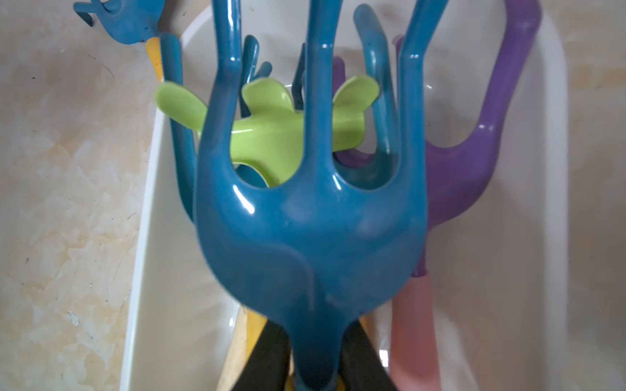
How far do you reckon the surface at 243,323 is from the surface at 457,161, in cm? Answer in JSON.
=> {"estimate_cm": 15.8}
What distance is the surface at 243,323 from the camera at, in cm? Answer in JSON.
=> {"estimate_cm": 16.8}
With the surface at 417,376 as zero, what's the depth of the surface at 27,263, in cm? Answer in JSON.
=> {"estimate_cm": 12.1}
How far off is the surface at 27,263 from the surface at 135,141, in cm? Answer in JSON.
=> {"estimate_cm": 16.5}
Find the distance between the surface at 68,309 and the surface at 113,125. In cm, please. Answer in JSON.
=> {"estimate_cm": 15.9}
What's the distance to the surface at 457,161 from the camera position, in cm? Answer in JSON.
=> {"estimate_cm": 9.9}
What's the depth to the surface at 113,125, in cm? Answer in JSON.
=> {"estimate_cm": 21.7}
